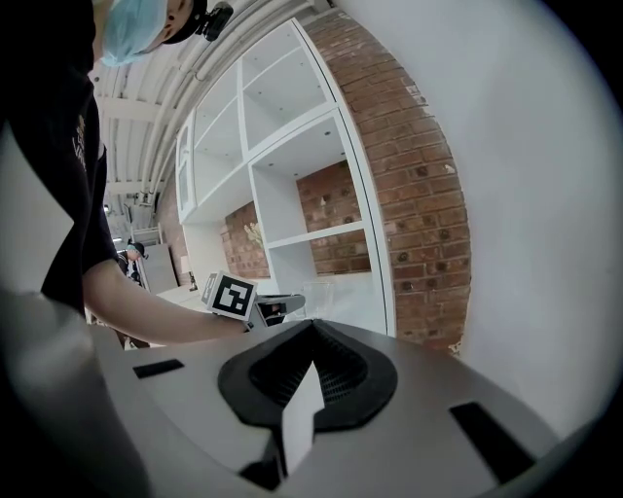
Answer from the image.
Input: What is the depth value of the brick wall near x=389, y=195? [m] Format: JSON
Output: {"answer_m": 0.497}
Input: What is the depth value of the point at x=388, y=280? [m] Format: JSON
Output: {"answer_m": 0.262}
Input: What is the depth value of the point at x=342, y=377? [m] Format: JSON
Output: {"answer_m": 0.066}
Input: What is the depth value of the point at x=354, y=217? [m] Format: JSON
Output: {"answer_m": 0.571}
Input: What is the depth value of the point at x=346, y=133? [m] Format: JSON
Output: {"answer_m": 0.246}
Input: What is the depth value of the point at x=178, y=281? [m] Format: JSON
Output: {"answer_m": 1.876}
